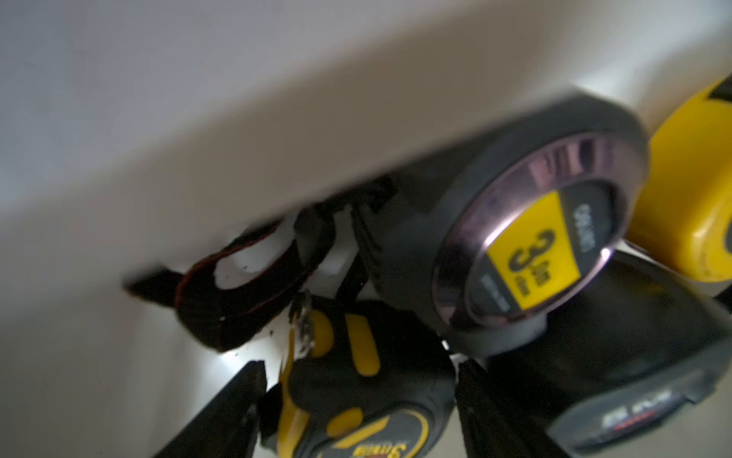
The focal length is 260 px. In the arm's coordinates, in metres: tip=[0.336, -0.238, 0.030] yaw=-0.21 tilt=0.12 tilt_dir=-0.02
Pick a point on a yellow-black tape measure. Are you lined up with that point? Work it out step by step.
Yellow-black tape measure: pixel (368, 412)
Where the gripper would land: (362, 369)
Error right in the picture ≈ -0.001 m
Error up in the picture ≈ 0.010 m, ignoring height (the point only appears below the landing spot because of the viewpoint)
Picture right, in the arm's axes = (cos(yaw), sin(yaw)) = (cos(-0.21), sin(-0.21)) = (0.978, -0.208)
Picture up, in the arm's axes = (-sin(yaw), cos(yaw)) = (0.208, 0.978)
Move = error right × picture right + error up × picture up = -0.001 × (0.978, -0.208) + 0.010 × (0.208, 0.978) = (0.001, 0.010) m
Target = tip + move = (0.336, -0.238) + (0.001, 0.010) = (0.337, -0.228) m
Length of the move = √(0.001² + 0.010²) = 0.010 m
Lined up (within 0.02 m)? 0.010 < 0.02, so yes
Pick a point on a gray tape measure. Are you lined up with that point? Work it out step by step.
Gray tape measure: pixel (531, 254)
Where the gripper would land: (362, 369)
Error right in the picture ≈ 0.031 m
Error up in the picture ≈ 0.060 m
Picture right, in the arm's axes = (cos(yaw), sin(yaw)) = (cos(-0.21), sin(-0.21)) = (0.978, -0.208)
Picture up, in the arm's axes = (-sin(yaw), cos(yaw)) = (0.208, 0.978)
Move = error right × picture right + error up × picture up = 0.031 × (0.978, -0.208) + 0.060 × (0.208, 0.978) = (0.043, 0.052) m
Target = tip + move = (0.336, -0.238) + (0.043, 0.052) = (0.379, -0.186) m
Length of the move = √(0.043² + 0.052²) = 0.067 m
Lined up (within 0.02 m)? 0.067 ≥ 0.02, so no
